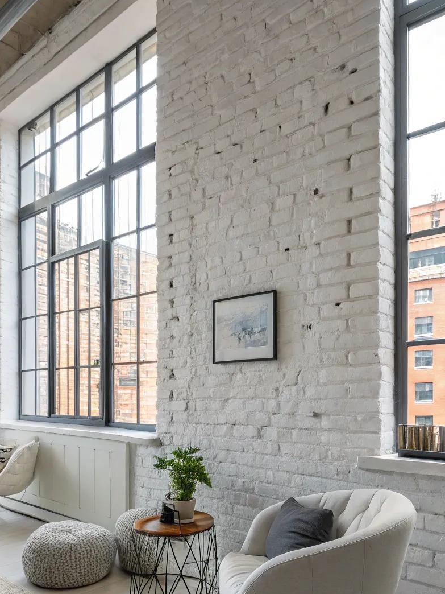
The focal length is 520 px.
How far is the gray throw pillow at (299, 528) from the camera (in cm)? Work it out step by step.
Edge pixels: (269, 529), (332, 529)
Actual size ≈ 25.4 cm
Size in pixels = 332 − 269 = 63 px
Depth = focal length × actual size / size in pixels = 520 × 25.4 / 63 = 209.7 cm
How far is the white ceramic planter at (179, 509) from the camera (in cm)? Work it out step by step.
Edge pixels: (163, 501), (195, 501)
Actual size ≈ 16.4 cm
Size in pixels = 195 − 163 = 32 px
Depth = focal length × actual size / size in pixels = 520 × 16.4 / 32 = 266.5 cm
